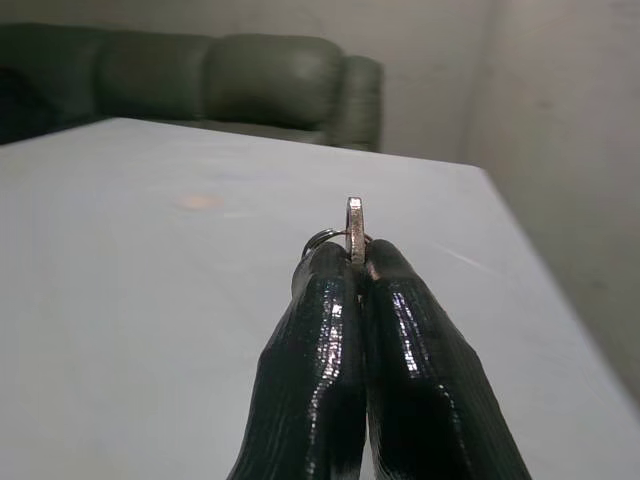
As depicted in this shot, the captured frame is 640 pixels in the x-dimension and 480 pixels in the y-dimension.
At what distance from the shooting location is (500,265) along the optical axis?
0.40 meters

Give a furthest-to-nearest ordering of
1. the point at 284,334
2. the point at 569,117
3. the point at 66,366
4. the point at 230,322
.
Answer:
the point at 569,117 > the point at 230,322 > the point at 66,366 > the point at 284,334

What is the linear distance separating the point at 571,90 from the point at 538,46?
6.63 inches

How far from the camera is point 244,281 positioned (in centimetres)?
33.8

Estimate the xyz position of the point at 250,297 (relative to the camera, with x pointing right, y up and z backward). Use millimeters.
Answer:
(-52, -50, -317)

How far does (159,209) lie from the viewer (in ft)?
1.51

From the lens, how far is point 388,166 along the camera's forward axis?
2.687 ft

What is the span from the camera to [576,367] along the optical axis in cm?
27.2

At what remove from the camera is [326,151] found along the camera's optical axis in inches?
34.08

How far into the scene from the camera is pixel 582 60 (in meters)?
0.77

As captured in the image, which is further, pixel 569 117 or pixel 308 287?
pixel 569 117

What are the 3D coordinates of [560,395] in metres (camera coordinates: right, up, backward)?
(0.149, -0.100, -0.247)

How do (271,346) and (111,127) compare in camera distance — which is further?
(111,127)

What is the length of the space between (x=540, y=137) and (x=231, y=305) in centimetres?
77.1

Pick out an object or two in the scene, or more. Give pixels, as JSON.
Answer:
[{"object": "small metal key ring", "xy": [354, 226]}]

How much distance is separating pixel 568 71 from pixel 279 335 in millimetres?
931

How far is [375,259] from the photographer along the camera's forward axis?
8.5 cm

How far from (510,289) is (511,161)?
0.68m
